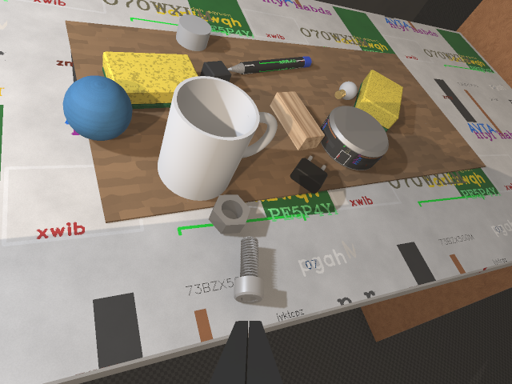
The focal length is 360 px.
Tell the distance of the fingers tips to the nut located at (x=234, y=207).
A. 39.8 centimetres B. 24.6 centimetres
B.
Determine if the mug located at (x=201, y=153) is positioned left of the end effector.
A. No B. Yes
B.
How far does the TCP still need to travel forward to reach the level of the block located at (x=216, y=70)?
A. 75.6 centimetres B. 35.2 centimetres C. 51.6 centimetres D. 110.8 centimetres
B.
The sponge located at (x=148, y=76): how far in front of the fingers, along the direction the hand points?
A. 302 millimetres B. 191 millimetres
A.
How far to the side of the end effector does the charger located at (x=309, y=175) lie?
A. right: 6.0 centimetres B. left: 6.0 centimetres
A.
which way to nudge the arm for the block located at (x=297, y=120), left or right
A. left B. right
B.
